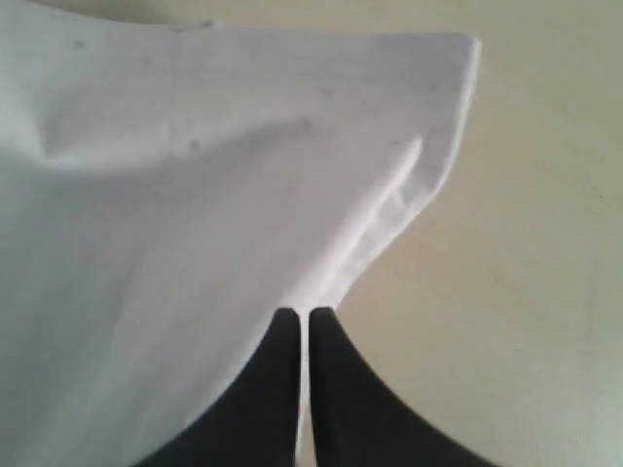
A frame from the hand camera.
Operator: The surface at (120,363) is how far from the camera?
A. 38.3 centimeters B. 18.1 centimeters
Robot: B
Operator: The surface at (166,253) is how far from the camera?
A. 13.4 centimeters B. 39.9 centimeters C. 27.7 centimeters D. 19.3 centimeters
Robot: D
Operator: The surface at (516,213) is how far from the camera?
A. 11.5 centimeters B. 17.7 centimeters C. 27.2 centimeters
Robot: C
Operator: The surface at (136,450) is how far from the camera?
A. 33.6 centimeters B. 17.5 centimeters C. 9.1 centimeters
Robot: B
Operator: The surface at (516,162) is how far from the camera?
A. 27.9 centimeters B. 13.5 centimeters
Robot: A
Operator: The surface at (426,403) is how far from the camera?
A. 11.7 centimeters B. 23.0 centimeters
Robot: B
